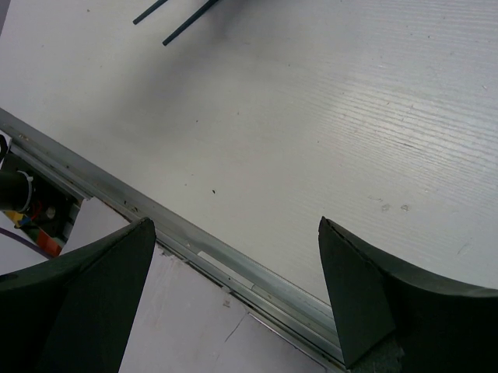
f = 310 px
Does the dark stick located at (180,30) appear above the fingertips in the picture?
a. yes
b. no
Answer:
a. yes
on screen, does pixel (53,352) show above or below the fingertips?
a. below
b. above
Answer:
a. below
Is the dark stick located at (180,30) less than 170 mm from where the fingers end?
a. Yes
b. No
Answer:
b. No
